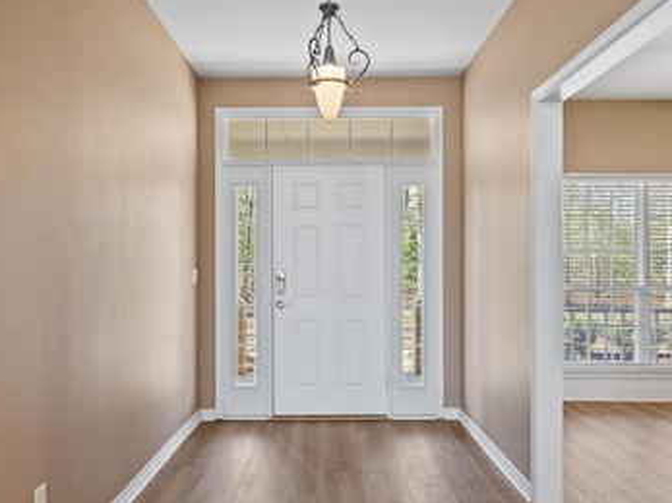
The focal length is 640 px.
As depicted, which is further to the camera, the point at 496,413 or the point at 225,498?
the point at 496,413

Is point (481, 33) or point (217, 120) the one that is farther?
point (217, 120)

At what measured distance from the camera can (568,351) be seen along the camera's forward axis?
19.0ft

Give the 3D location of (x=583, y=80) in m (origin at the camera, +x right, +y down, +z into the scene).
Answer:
(1.11, -0.77, 2.93)

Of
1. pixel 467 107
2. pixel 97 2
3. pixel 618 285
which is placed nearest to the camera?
pixel 97 2

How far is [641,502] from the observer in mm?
3271

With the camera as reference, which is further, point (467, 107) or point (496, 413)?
point (467, 107)

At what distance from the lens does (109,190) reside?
3.04 m

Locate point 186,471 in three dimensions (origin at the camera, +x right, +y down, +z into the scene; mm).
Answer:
(-885, 1305, 3777)

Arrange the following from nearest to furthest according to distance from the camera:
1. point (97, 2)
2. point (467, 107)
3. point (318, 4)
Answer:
1. point (97, 2)
2. point (318, 4)
3. point (467, 107)

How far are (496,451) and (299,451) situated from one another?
125cm

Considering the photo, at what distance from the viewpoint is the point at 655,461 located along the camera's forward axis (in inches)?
156

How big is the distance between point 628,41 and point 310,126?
9.83ft

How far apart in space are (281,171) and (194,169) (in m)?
0.67

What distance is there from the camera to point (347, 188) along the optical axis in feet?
16.7

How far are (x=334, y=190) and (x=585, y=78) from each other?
249 centimetres

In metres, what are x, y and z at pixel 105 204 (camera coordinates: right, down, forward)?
(-1.07, -0.22, 2.98)

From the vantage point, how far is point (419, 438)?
4.49 meters

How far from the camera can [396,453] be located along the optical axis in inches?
162

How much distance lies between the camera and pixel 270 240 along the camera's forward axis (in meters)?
5.08

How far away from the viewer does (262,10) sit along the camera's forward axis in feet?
12.5

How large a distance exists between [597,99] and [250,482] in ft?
14.6

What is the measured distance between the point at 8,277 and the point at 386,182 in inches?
134
